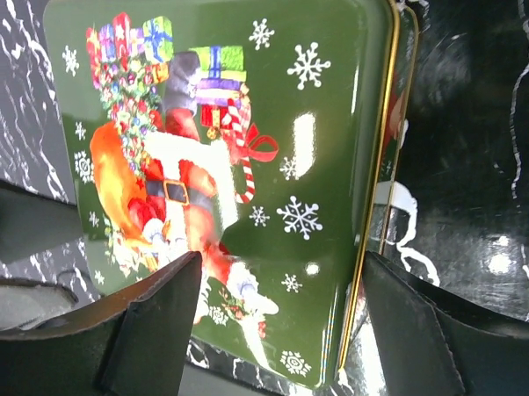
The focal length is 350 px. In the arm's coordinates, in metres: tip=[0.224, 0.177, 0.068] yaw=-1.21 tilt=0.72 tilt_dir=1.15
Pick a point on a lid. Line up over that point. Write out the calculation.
Lid: at (264, 133)
Going straight down, the gripper lands at: (280, 259)
Gap right in the picture ≈ -0.002 m
Gap up in the picture ≈ 0.055 m
Picture right, in the arm's axes = (cos(yaw), sin(yaw)) = (cos(-1.21), sin(-1.21)) = (0.353, -0.936)
Picture up, in the arm's axes = (-sin(yaw), cos(yaw)) = (0.936, 0.353)
Move = gap right × picture right + gap up × picture up = -0.002 × (0.353, -0.936) + 0.055 × (0.936, 0.353) = (0.051, 0.021) m
New position = tip + move = (0.224, 0.177) + (0.051, 0.021) = (0.275, 0.198) m
Distance to move = √(0.051² + 0.021²) = 0.055 m
Lined up before the move (within 0.02 m)? 0.055 ≥ 0.02, so no
